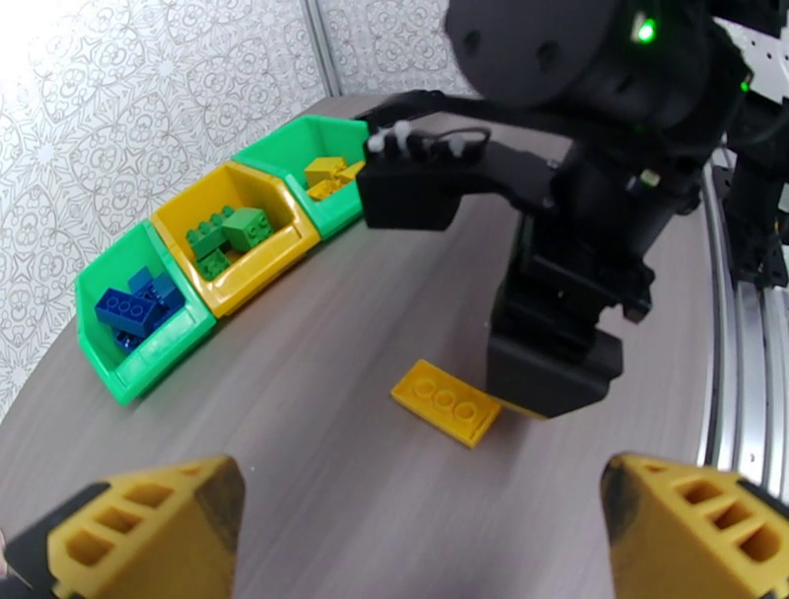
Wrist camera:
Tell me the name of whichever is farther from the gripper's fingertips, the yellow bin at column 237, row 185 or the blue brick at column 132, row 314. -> The yellow bin.
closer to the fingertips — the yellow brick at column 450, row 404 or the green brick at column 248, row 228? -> The yellow brick.
